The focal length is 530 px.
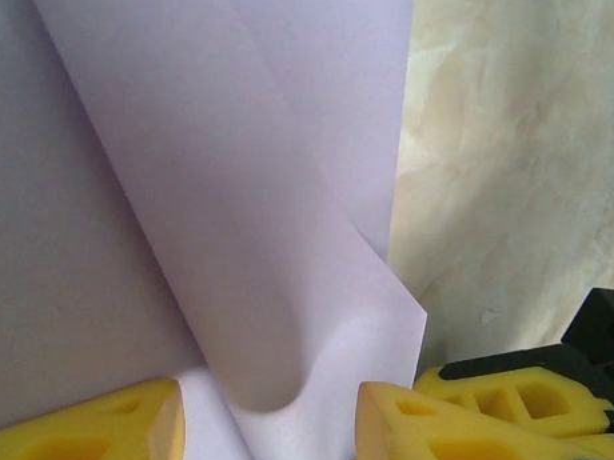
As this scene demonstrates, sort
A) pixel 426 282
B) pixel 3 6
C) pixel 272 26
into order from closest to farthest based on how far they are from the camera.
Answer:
pixel 3 6
pixel 272 26
pixel 426 282

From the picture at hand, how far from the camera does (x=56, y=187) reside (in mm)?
68

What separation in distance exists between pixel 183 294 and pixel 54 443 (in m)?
0.028

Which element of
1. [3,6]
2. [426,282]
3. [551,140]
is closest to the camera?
[3,6]

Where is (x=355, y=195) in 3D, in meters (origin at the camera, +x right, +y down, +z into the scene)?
(0.011, -0.008, 0.117)

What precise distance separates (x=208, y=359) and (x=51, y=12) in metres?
0.061

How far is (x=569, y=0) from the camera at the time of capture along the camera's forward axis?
6.79 inches

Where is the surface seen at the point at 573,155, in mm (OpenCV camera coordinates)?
(104, -29, 213)

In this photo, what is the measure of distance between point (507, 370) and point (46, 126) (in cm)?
13.1

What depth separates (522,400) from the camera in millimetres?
144

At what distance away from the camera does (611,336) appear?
0.524 feet

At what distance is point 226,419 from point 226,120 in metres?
0.061

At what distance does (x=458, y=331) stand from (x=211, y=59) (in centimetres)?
13.3

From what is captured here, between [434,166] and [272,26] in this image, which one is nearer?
[272,26]

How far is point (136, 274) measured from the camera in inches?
3.17

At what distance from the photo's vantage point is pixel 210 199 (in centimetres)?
8.0

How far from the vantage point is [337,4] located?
9.7 centimetres

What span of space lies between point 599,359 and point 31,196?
161mm

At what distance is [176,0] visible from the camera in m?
0.069

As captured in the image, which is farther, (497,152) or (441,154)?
(497,152)

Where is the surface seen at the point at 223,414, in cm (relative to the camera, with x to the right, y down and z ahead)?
(-1.7, 3.6, 10.4)

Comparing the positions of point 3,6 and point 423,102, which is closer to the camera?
point 3,6

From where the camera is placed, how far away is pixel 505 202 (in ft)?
0.580
